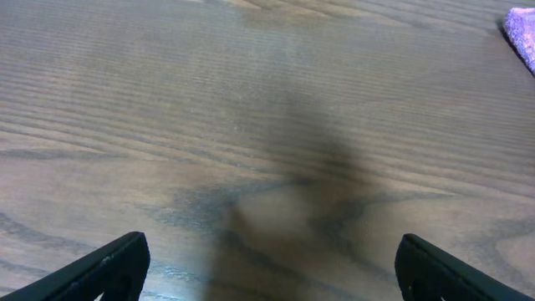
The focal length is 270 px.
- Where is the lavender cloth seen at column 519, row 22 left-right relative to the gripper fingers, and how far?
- 25.8 centimetres to the right
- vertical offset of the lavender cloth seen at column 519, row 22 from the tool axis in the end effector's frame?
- 6.9 centimetres up
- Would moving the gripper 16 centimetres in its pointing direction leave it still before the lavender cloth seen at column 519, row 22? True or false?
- True
